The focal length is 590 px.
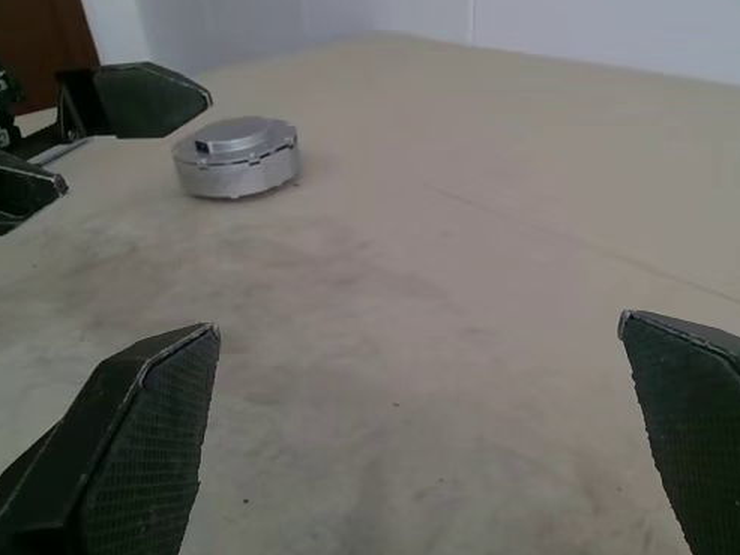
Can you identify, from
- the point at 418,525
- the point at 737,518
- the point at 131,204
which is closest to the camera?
the point at 737,518

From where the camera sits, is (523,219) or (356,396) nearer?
(356,396)

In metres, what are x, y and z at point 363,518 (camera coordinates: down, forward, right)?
(0.072, 0.176, -0.002)

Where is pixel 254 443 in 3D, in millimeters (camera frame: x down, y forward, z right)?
(58, 204, -40)

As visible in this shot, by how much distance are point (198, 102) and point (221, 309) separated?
9.4 cm

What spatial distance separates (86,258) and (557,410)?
0.840 feet

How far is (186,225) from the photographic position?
1.155ft

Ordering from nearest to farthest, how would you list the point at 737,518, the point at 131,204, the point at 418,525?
the point at 737,518 → the point at 418,525 → the point at 131,204

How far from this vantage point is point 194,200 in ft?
1.251

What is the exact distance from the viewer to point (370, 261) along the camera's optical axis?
299 millimetres

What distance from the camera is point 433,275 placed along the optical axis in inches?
11.23

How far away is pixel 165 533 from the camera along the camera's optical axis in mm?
75

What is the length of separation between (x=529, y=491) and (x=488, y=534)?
0.068ft

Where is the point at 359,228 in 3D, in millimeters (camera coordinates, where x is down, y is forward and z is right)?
(-27, 332, -6)

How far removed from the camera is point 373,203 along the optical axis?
0.360 metres

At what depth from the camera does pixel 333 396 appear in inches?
8.67

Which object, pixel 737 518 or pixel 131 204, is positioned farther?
pixel 131 204

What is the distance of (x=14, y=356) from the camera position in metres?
0.251

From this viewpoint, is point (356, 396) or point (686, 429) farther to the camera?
point (356, 396)

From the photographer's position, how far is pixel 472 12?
0.753 metres

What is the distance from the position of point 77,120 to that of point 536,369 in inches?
7.99

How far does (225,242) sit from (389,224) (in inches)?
3.61

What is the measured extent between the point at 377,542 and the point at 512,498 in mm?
43
